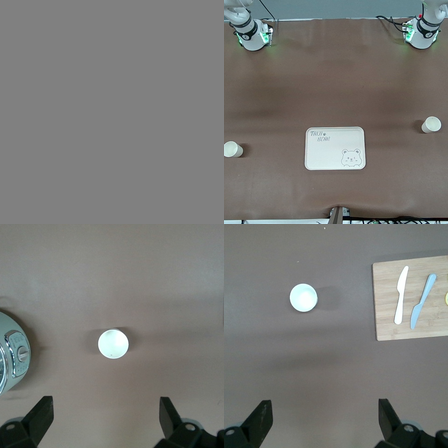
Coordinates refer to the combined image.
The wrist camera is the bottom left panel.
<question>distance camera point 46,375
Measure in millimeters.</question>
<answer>572 millimeters</answer>
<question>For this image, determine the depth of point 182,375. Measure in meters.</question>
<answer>0.564 meters</answer>
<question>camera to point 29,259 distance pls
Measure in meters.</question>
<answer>0.501 meters</answer>
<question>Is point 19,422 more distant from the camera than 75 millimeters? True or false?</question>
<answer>true</answer>
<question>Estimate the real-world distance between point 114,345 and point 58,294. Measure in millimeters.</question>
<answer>217 millimeters</answer>
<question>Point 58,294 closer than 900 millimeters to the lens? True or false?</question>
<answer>true</answer>
